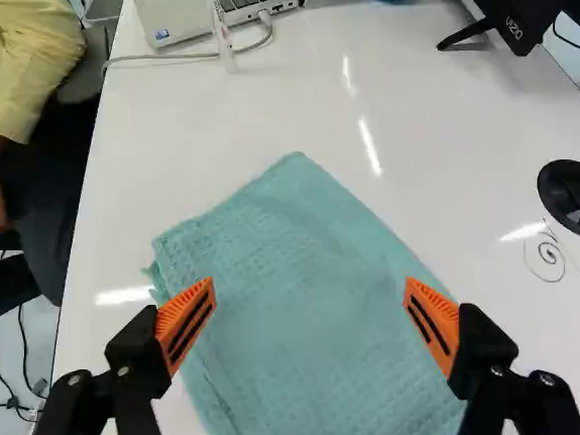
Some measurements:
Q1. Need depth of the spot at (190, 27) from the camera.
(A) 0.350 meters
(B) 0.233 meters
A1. A

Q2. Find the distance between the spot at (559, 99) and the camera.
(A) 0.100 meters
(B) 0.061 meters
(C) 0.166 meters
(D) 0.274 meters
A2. D

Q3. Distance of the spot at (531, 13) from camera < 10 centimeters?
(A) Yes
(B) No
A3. B

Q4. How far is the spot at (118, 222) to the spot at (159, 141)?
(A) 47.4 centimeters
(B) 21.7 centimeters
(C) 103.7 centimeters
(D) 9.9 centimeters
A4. D

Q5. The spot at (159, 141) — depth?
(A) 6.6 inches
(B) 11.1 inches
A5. B

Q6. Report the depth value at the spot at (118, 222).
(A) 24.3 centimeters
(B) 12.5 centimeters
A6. A

